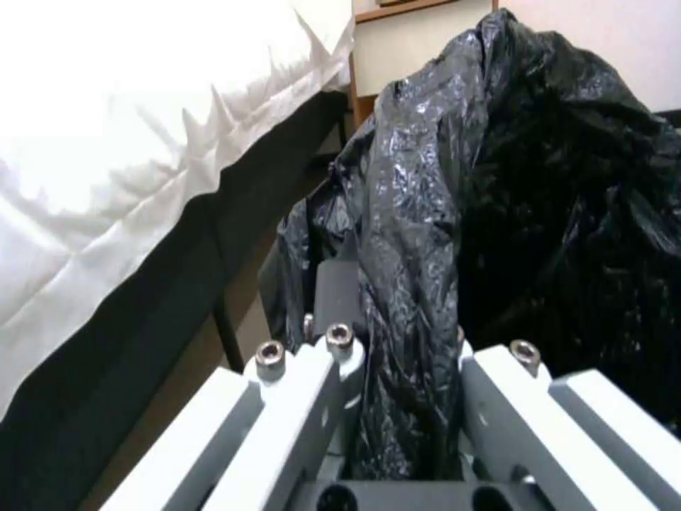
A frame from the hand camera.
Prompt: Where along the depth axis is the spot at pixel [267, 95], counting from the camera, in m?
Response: 0.580 metres.

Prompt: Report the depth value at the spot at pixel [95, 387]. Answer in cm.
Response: 33.4 centimetres.

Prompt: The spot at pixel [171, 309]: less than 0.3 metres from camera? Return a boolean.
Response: False

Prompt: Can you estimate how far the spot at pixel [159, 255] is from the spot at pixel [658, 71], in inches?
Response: 59.6 inches.

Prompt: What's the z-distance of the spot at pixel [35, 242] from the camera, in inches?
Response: 9.1 inches.

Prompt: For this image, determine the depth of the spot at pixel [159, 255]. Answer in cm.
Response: 41.8 centimetres.

